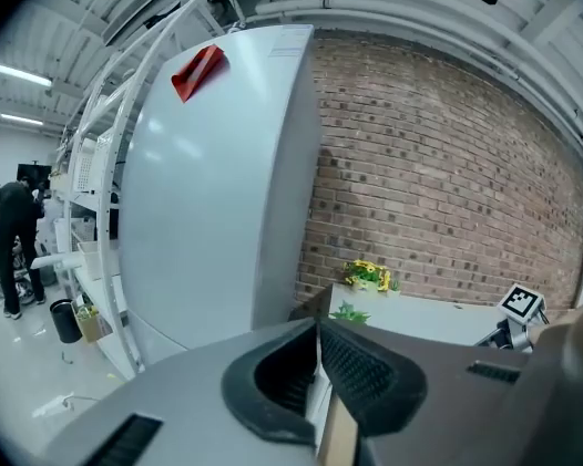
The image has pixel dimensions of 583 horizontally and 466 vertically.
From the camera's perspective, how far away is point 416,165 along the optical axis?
2.326 feet

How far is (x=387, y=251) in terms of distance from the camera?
2.553 ft

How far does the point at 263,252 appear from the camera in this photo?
0.312 meters

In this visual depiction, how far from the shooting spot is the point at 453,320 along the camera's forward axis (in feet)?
1.606

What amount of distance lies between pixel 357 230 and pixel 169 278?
2.589ft

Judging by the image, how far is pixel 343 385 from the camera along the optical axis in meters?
0.073

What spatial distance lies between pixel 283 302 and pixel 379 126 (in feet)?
3.263

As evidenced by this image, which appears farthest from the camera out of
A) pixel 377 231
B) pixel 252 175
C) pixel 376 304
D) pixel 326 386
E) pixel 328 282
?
pixel 328 282

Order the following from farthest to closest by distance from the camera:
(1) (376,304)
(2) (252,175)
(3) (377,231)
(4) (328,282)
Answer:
(4) (328,282), (3) (377,231), (1) (376,304), (2) (252,175)

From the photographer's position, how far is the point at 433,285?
712 millimetres

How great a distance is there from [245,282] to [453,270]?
3.512 ft

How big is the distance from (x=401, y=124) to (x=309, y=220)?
2.469 feet

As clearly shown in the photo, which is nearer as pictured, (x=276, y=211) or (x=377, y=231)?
(x=276, y=211)

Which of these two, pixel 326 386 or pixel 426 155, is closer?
pixel 326 386

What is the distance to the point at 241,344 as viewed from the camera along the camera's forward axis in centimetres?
7.2

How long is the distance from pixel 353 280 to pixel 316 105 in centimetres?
74.2

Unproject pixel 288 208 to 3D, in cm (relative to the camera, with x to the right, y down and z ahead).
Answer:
(-0.8, -6.7, 45.8)

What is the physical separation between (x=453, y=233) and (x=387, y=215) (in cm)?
41.6

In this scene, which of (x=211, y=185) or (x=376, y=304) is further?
(x=376, y=304)

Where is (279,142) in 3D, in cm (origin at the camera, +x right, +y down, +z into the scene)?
(-2.3, -16.1, 27.9)

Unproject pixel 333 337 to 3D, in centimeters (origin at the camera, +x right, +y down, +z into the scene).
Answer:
(2.3, 6.2, 8.7)

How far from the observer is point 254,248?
0.289m

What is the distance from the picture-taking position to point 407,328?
464mm
